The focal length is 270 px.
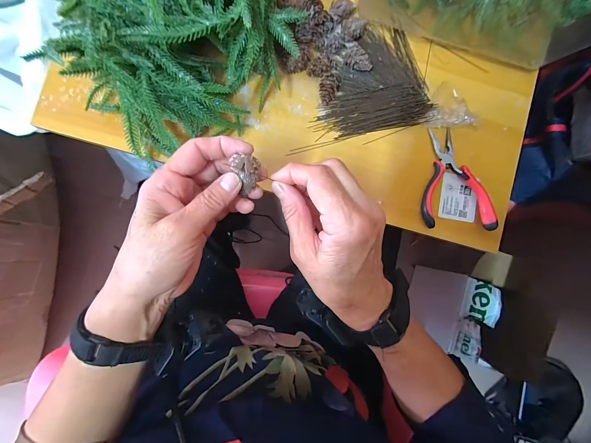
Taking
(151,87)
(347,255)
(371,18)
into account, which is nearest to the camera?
(347,255)

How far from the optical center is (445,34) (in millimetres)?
355

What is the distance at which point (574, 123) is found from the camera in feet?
1.816

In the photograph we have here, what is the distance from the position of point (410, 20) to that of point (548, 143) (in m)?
0.338

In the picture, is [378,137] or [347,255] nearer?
[347,255]

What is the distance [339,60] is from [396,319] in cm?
32.0

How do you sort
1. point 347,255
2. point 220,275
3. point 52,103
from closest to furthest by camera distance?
1. point 347,255
2. point 52,103
3. point 220,275

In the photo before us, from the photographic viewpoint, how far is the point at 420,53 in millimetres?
358

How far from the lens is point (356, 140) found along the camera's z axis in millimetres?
348

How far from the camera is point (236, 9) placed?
24.3 cm

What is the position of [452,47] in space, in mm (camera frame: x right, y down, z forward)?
(206, -228, 358)

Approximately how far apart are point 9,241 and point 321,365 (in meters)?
0.539

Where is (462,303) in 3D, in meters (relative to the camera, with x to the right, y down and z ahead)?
(0.379, 0.187, 0.620)

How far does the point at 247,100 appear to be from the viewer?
13.43 inches

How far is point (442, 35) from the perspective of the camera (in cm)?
35.5

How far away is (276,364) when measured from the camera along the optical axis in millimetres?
286

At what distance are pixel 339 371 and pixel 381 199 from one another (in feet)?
0.709

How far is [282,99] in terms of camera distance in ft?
1.124

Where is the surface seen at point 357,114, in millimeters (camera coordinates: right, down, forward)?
(78, -135, 344)

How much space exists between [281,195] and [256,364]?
19.0 centimetres

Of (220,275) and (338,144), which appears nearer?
(338,144)

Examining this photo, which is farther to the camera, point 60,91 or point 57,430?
point 60,91

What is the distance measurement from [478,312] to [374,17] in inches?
23.53
